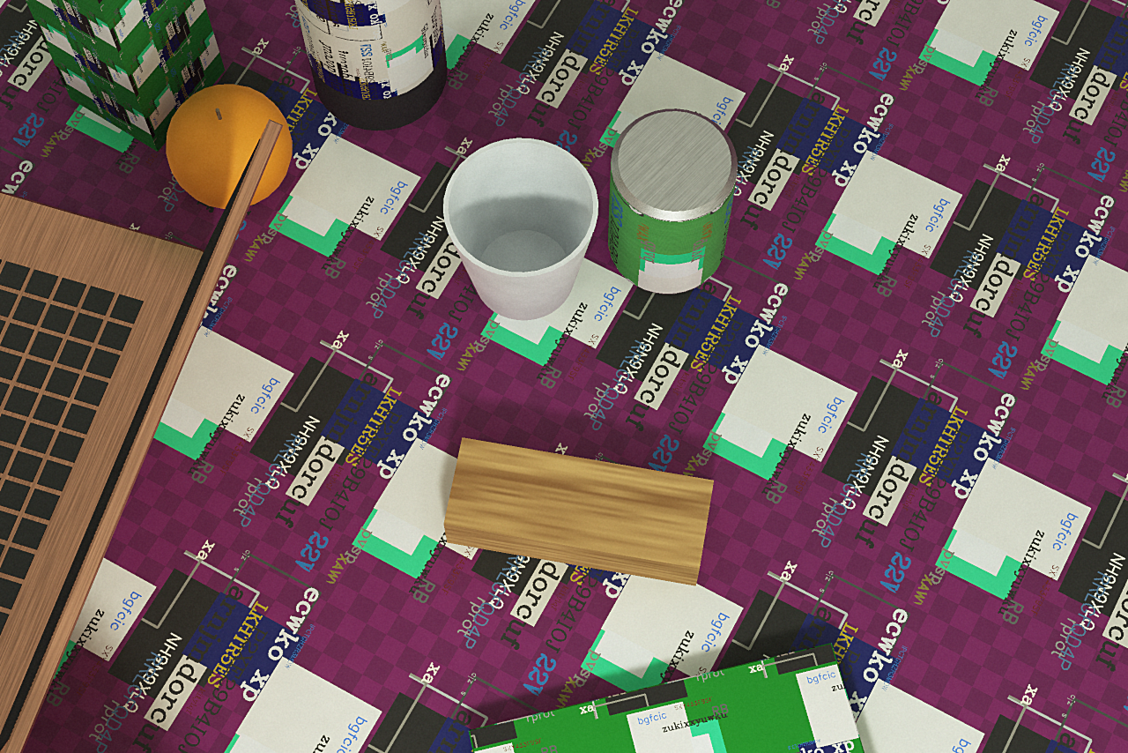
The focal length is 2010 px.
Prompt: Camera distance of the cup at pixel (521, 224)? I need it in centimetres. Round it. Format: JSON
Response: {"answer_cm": 126}

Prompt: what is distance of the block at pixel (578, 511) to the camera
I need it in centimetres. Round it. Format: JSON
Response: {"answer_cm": 117}

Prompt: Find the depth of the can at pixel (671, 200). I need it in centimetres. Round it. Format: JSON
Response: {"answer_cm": 116}

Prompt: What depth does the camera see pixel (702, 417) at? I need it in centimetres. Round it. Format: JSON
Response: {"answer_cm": 123}

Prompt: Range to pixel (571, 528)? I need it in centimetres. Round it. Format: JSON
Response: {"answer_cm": 116}

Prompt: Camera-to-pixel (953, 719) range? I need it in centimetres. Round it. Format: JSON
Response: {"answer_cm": 116}

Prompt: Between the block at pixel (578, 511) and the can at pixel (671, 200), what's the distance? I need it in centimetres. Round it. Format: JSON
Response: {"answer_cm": 19}

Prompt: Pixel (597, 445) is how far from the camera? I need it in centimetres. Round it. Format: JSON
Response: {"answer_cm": 122}

